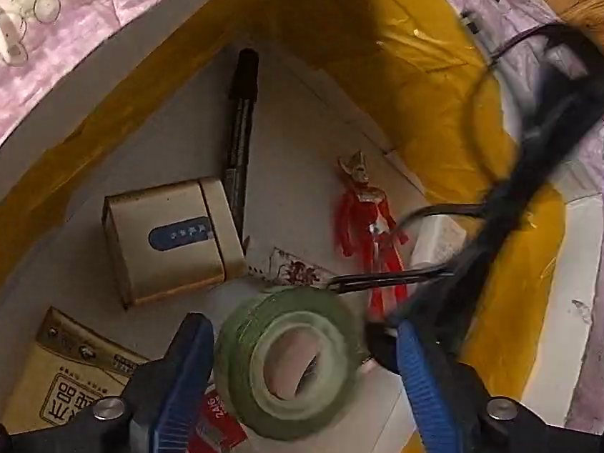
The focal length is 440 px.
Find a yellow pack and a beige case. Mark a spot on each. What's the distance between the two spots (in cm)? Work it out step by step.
Yellow pack: pixel (68, 384), depth ≈ 15.4 cm
Beige case: pixel (169, 241), depth ≈ 17.1 cm
Gap across the image ≈ 7.4 cm
Depth gap = 17.1 - 15.4 = 1.7 cm
Straight-line distance = sqrt(gap across the image^2 + depth gap^2) = sqrt(7.4^2 + 1.7^2) = 7.6 cm
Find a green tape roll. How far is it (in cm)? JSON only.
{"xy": [286, 362], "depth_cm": 12.3}
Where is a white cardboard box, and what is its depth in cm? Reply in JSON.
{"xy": [190, 19], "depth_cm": 15.0}
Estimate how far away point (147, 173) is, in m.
0.216
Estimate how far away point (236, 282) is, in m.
0.227
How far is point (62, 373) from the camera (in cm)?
15.4
